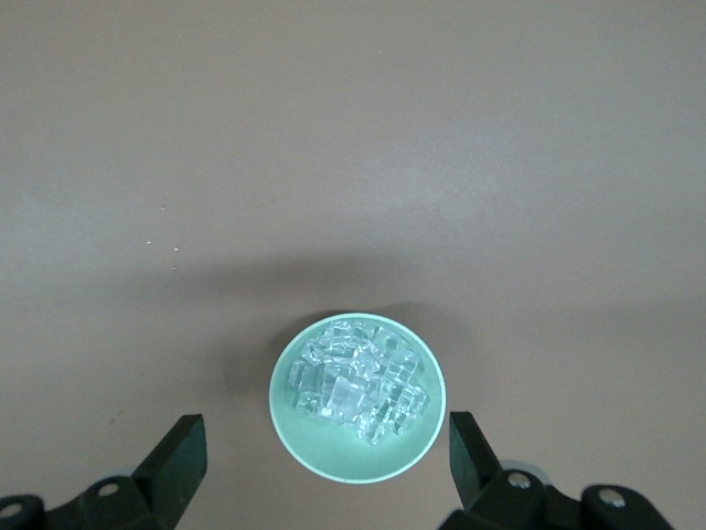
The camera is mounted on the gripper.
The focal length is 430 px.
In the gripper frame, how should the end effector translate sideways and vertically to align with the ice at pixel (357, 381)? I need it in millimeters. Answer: Shift 15 millimeters to the right and 57 millimeters down.
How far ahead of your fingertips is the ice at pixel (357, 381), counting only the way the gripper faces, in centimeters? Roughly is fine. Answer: Roughly 18 centimeters ahead of the tips.
